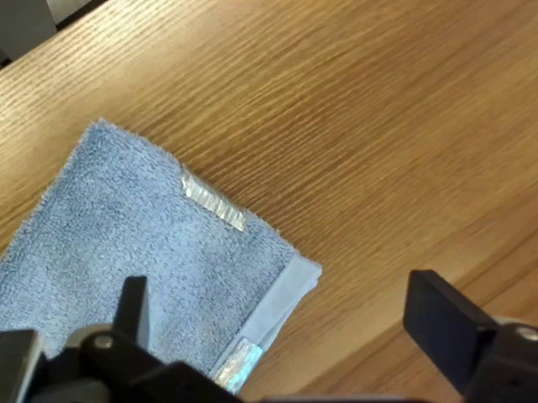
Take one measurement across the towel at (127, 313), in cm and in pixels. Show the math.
Actual span ≈ 17.2 cm
Edge pixels: (14, 236), (238, 389)
Span in pixels = √((238 − 14)² + (389 − 236)²) = 271 px
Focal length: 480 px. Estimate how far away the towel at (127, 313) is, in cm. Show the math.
Depth = focal length × actual span / span in pixels = 480 × 17.2 / 271 = 30.5 cm
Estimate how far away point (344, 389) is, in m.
0.349
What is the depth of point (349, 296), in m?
0.335
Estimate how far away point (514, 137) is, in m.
0.335
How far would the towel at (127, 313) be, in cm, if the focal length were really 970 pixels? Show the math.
Depth = focal length × actual span / span in pixels = 970 × 17.2 / 271 = 61.6 cm
